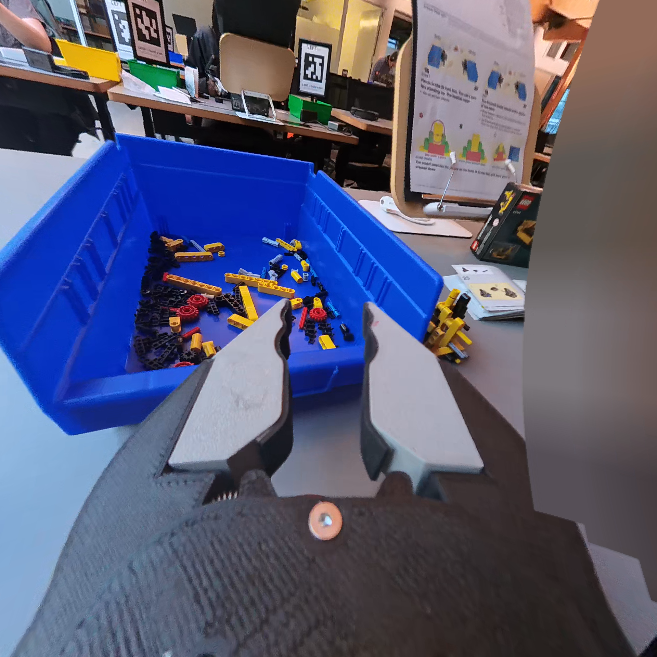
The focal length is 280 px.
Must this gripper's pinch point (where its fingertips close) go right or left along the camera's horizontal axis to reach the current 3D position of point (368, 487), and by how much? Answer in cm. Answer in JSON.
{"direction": "right", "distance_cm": 2.5}

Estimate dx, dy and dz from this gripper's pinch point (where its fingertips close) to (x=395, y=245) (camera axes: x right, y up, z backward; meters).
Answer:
(0.051, 0.049, -0.058)

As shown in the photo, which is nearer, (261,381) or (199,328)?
(261,381)

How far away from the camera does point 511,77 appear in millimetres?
465

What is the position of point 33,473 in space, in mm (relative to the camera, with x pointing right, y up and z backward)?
(-153, -75, -143)

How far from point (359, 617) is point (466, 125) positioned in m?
0.590

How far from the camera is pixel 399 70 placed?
0.377m

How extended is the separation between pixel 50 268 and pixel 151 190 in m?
0.230

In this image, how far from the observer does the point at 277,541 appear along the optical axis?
4.7 cm

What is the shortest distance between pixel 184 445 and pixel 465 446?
6.8 centimetres

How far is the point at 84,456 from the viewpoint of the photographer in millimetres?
153

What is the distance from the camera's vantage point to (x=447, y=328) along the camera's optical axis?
280mm

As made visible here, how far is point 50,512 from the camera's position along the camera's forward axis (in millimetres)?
133

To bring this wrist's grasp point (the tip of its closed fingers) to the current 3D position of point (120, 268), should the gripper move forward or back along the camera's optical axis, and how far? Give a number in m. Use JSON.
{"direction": "forward", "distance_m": 0.068}

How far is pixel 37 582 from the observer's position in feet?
0.380

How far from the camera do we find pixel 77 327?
148 millimetres

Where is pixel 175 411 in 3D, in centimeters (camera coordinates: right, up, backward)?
(-4.1, -2.3, -7.5)

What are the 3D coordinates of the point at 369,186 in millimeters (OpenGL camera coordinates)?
(343, 1201, -2328)

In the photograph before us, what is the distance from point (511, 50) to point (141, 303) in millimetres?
676

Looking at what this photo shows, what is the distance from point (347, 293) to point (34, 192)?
17.52 inches

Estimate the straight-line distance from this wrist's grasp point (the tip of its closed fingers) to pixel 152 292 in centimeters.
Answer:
19.6

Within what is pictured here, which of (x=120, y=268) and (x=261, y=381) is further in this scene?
(x=120, y=268)

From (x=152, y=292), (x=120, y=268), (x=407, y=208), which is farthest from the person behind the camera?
(x=407, y=208)

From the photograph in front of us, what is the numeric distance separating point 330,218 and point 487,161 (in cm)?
37.0

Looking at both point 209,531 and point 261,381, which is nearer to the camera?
point 209,531

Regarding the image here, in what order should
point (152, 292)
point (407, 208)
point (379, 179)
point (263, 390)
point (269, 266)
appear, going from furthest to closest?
point (379, 179) > point (407, 208) > point (269, 266) > point (152, 292) > point (263, 390)

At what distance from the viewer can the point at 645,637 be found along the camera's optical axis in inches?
5.57
